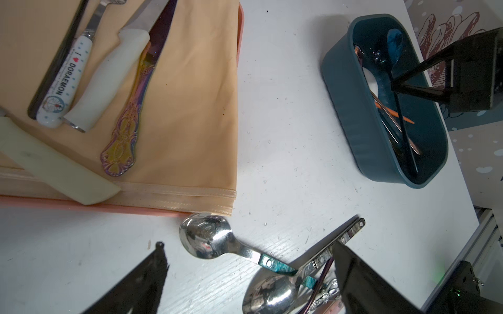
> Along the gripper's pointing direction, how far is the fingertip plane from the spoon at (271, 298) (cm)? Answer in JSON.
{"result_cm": 5.1}
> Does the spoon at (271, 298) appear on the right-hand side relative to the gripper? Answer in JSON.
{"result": true}
